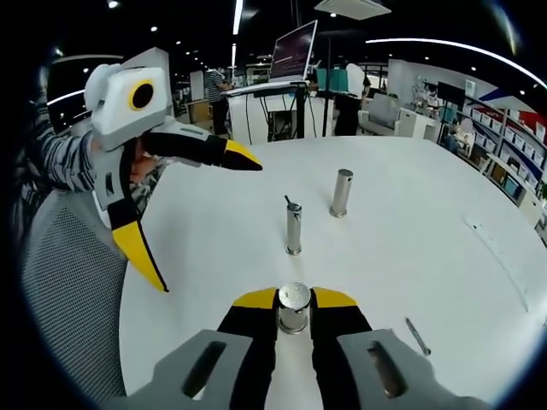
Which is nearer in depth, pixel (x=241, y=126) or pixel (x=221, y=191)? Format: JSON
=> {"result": "pixel (x=221, y=191)"}
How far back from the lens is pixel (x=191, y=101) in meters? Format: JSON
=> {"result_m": 3.99}
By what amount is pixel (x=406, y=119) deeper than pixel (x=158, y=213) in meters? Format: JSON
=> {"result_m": 2.12}
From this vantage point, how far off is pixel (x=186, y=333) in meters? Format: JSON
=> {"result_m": 0.12}
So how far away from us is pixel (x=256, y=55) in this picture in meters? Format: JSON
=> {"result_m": 3.54}
